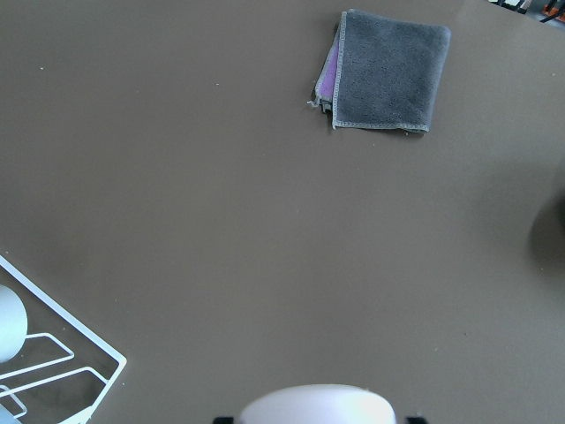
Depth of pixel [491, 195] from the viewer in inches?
That's 17.0 in.

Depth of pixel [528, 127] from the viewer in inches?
That's 17.2 in.

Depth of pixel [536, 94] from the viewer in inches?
That's 17.3 in.

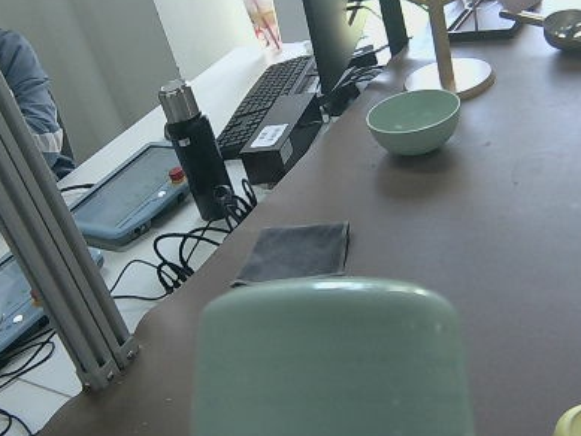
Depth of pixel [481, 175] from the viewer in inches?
That's 35.9 in.

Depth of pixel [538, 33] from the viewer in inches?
That's 49.1 in.

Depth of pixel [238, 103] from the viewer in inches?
That's 64.4 in.

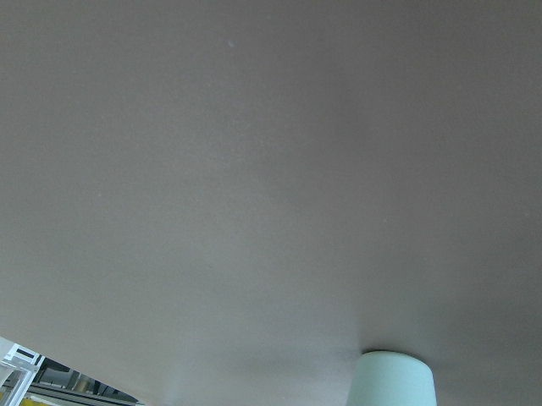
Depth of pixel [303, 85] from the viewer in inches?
That's 5.2 in.

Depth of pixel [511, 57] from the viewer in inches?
That's 4.3 in.

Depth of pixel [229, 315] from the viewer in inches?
That's 12.8 in.

